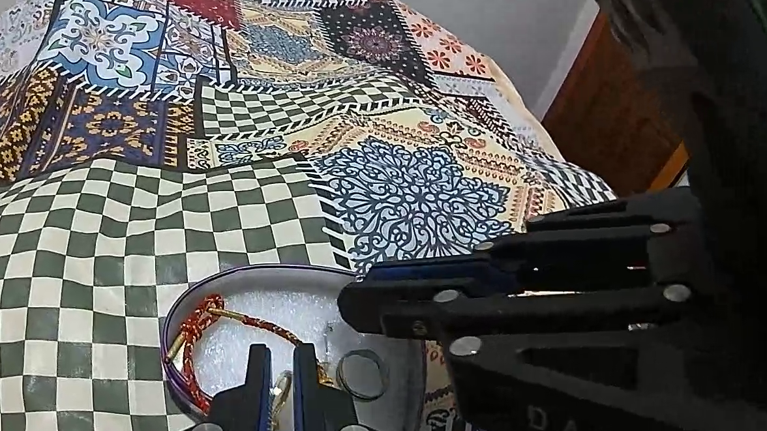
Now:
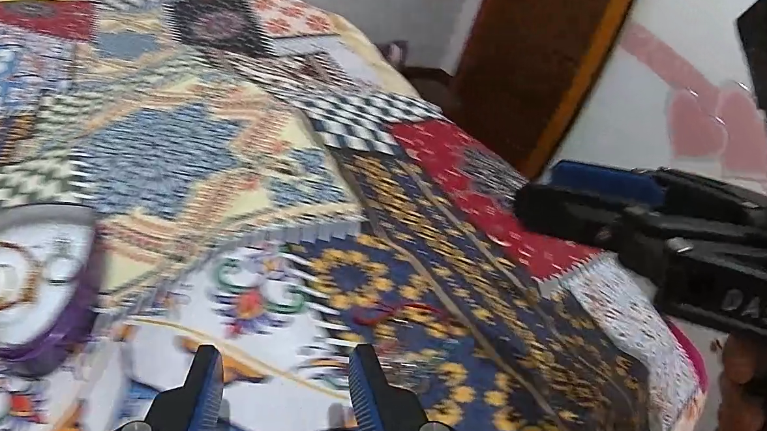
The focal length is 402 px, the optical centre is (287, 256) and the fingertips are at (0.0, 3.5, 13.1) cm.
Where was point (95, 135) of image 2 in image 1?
[329, 162]
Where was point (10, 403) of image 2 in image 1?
out of view
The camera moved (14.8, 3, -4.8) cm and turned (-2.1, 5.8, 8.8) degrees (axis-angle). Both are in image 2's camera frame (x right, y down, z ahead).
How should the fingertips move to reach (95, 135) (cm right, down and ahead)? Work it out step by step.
In image 1: (329, 162)
Lens distortion: too large to triangulate
Depth: about 29.0 cm
Right of the camera: about -15.6 cm
Down from the camera: about -9.8 cm
Offset = (right, down, depth) - fingertips = (-15.6, -9.8, 29.0) - (0.0, 3.5, 13.1) = (-15.6, -13.3, 15.9) cm
Would the fingertips close on that exact spot? no
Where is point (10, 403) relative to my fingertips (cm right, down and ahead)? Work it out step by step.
In image 1: out of view, so can't triangulate
Depth: about 16.5 cm
Right of the camera: about -14.7 cm
Down from the camera: about 7.8 cm
Offset = (right, down, depth) - fingertips = (-14.7, 7.8, 16.5) - (0.0, 3.5, 13.1) = (-14.7, 4.3, 3.4) cm
Would the fingertips close on that exact spot? no
